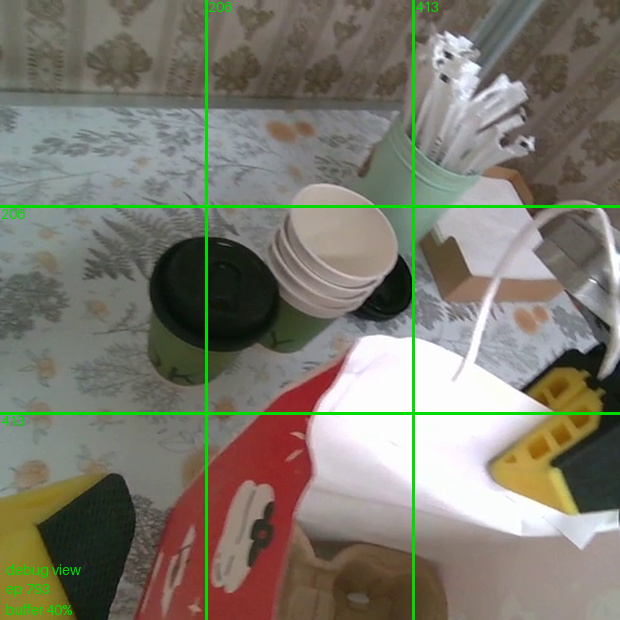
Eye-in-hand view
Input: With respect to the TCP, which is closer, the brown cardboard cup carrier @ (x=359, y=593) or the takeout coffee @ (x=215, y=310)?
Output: the takeout coffee
